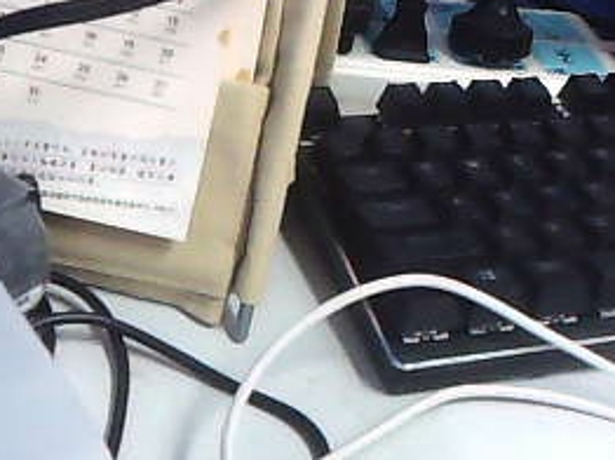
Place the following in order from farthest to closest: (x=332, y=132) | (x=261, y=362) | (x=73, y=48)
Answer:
(x=332, y=132) > (x=73, y=48) > (x=261, y=362)

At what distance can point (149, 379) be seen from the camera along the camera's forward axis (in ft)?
1.098

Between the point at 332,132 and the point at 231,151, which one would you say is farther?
the point at 332,132

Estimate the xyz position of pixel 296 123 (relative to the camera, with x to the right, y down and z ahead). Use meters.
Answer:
(-0.003, -0.034, 0.341)

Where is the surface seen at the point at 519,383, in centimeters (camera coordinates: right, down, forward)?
(7.0, 5.0, 35.7)

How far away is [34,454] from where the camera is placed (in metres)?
0.239

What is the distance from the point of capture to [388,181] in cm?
37.9

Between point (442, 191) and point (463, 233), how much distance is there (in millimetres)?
23

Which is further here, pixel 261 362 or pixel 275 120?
pixel 275 120

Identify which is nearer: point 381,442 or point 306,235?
point 381,442

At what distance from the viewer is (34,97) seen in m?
0.341

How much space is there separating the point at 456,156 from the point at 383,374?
101mm

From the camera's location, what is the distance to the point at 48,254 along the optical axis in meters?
0.326

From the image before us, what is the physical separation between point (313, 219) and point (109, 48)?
102mm

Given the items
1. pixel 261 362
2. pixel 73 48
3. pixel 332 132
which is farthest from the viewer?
pixel 332 132

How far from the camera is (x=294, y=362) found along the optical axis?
349mm

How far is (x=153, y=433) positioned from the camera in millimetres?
317

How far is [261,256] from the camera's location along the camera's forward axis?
348mm

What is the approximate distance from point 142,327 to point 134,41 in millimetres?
93

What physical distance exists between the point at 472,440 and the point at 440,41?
0.222 m

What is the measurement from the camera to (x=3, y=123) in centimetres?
34.3

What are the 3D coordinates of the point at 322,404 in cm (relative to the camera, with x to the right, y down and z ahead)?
(0.5, 5.4, 33.6)

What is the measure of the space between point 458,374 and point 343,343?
0.040 m
